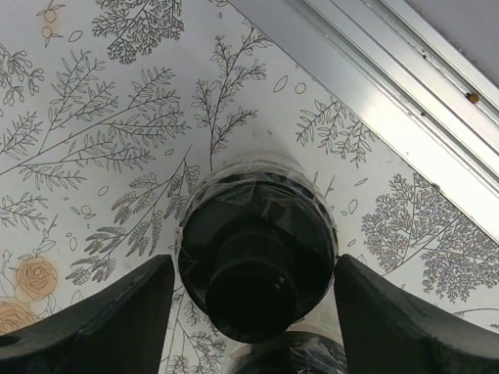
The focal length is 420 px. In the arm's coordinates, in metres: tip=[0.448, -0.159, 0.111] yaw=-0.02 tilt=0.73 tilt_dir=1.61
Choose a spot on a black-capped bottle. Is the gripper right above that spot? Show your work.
Black-capped bottle: at (257, 235)
Where the gripper would land: (252, 263)
Offset right in the picture ≈ 0.004 m
Offset up in the picture ≈ 0.014 m
Picture right, in the arm's axes = (cos(yaw), sin(yaw)) = (cos(-0.02), sin(-0.02)) = (1.000, -0.020)
Picture up, in the arm's axes = (-sin(yaw), cos(yaw)) = (0.020, 1.000)
Move = offset right × picture right + offset up × picture up = 0.004 × (1.000, -0.020) + 0.014 × (0.020, 1.000) = (0.004, 0.014) m
New position = tip + move = (0.448, -0.159) + (0.004, 0.014) = (0.452, -0.145) m
Length of the move = √(0.004² + 0.014²) = 0.015 m
Lined up (within 0.02 m)? 0.015 < 0.02, so yes
